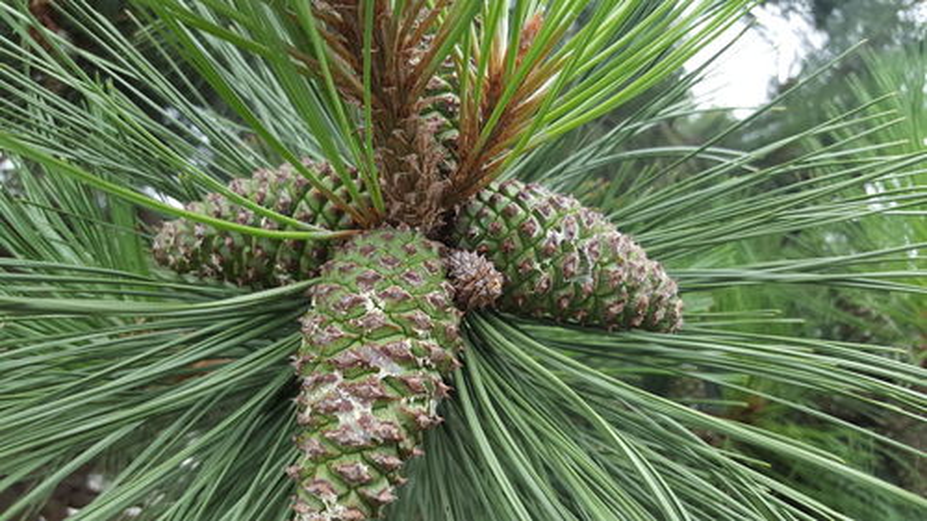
The vector from the large pine cone located at (371, 371) to the brown new growth shoot located at (512, 114) has a length of 11.2 cm.
Width-wise, the green pine cone located at (566, 260) comes in at 4.4 cm.
A gripper closing on the large pine cone located at (371, 371) needs an opening of about 4.8 cm.
